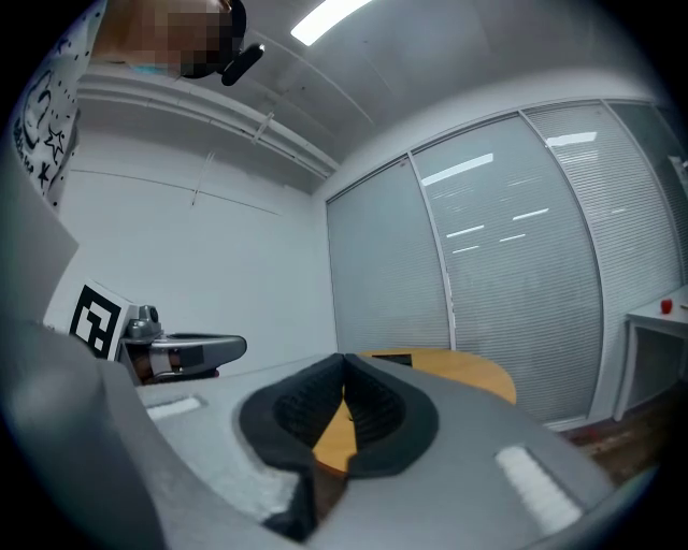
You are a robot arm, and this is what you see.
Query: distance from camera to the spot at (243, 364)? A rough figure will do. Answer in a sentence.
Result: The camera is separated from the spot at (243, 364) by 1.1 meters.
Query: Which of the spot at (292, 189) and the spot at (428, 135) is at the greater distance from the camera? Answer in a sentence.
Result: Of the spot at (292, 189) and the spot at (428, 135), the one farther from the camera is the spot at (292, 189).
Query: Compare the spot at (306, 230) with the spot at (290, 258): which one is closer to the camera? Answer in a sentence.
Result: Of the two, the spot at (306, 230) and the spot at (290, 258), the one nearest the camera is the spot at (290, 258).
